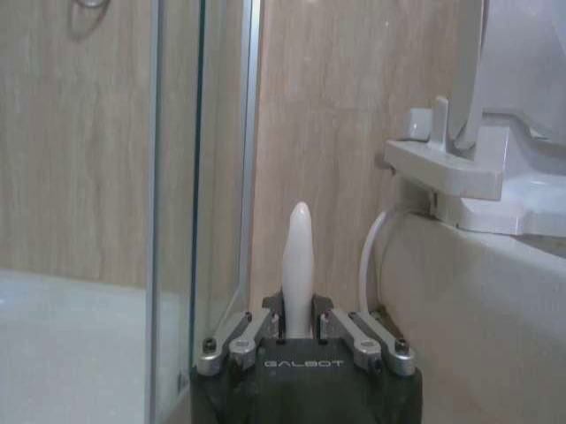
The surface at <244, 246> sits 83.3 centimetres from the camera.
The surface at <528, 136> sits 47.1 centimetres from the camera.
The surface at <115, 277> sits 87.7 centimetres from the camera.
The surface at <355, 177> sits 81.5 centimetres from the camera.
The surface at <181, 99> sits 42.4 centimetres from the camera.
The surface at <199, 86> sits 44.7 centimetres from the camera.
